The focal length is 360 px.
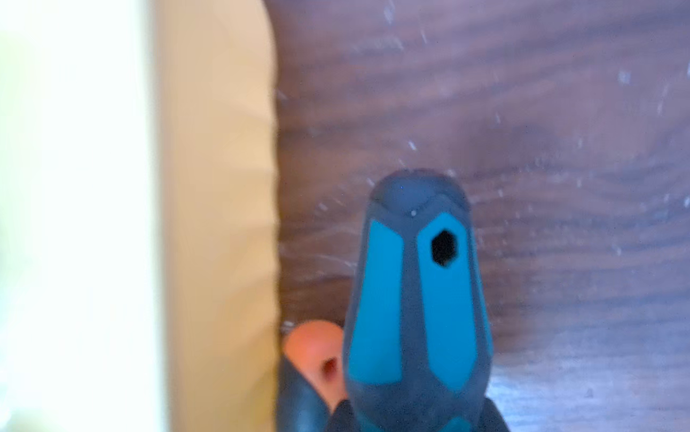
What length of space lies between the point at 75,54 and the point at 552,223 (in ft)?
0.584

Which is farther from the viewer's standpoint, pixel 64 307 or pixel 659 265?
pixel 64 307

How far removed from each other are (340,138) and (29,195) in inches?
4.99

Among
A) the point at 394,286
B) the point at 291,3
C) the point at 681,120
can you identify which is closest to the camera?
the point at 394,286

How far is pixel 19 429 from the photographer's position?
0.175 m

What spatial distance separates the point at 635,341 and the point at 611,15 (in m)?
0.094

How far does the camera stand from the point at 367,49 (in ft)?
0.398

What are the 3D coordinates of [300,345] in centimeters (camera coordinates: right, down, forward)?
(-1.3, 4.0, 12.1)

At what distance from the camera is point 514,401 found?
0.114 m

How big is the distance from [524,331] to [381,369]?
6.9 centimetres

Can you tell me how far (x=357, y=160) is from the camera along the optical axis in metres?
0.126

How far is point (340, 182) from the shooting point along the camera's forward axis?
0.421 ft

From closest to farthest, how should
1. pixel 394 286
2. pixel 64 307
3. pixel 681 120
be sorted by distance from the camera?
pixel 394 286
pixel 681 120
pixel 64 307

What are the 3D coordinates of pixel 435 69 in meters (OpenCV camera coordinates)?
(0.030, -0.045, 0.114)

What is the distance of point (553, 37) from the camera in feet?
0.334

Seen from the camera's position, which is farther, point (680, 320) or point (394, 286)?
point (680, 320)

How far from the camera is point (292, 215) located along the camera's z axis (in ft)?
0.444

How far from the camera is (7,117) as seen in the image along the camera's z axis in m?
0.162

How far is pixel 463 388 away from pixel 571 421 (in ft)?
0.247

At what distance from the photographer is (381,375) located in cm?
6.8

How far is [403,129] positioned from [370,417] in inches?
3.24

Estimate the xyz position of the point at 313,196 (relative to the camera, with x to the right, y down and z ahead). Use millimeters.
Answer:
(-10, -6, 132)

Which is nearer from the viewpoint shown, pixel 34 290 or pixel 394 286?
pixel 394 286
